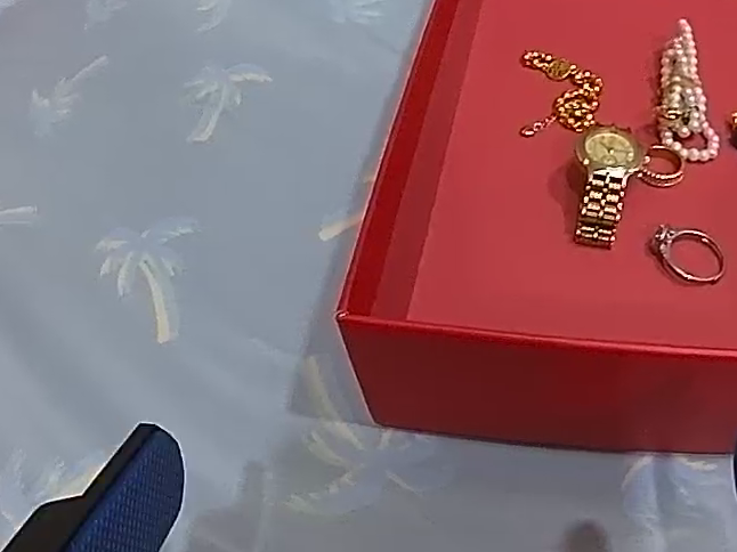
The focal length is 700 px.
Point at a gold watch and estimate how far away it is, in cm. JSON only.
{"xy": [613, 156], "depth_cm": 21.3}
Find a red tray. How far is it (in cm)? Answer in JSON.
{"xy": [638, 373], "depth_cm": 13.9}
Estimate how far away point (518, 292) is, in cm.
20.2
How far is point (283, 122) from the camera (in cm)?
26.4
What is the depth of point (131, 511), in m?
0.089
